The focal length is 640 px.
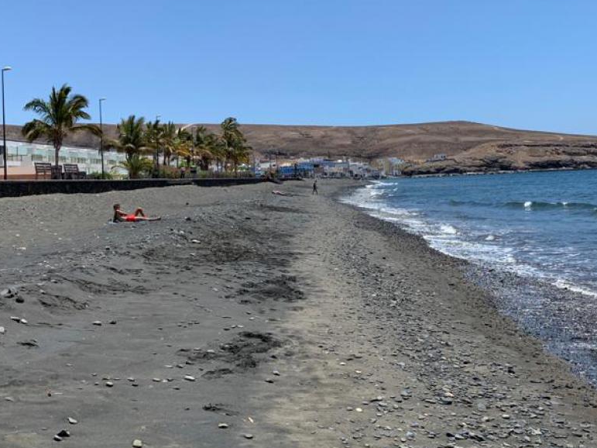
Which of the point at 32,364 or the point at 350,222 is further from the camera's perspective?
the point at 350,222

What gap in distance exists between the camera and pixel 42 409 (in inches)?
190

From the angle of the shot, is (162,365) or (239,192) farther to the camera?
(239,192)

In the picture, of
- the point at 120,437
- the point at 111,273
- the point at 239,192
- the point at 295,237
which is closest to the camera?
the point at 120,437

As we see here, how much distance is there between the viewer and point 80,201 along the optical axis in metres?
27.5

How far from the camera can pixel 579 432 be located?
583 centimetres

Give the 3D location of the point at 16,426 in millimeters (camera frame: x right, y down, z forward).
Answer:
(-1962, 1408, 4440)

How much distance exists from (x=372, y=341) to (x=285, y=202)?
34.7 metres

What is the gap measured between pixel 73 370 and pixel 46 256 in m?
6.21

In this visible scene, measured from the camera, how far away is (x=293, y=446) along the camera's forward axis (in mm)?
4828

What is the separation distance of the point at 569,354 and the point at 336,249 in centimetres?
1025

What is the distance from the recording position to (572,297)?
13.0 meters

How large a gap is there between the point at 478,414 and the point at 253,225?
55.4 ft

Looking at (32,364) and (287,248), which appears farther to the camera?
(287,248)

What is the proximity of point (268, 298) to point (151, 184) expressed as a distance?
37677mm

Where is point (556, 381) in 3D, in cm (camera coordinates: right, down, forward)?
(299, 182, 749)

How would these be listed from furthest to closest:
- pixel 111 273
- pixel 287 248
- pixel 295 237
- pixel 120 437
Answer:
pixel 295 237 → pixel 287 248 → pixel 111 273 → pixel 120 437

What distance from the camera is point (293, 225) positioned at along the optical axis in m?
25.5

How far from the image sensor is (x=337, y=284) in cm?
1273

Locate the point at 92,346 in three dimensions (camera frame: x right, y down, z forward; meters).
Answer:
(-2.16, 1.28, 6.69)

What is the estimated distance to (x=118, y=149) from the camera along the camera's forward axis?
62919 millimetres

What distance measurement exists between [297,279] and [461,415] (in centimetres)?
702

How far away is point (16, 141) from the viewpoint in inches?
2632
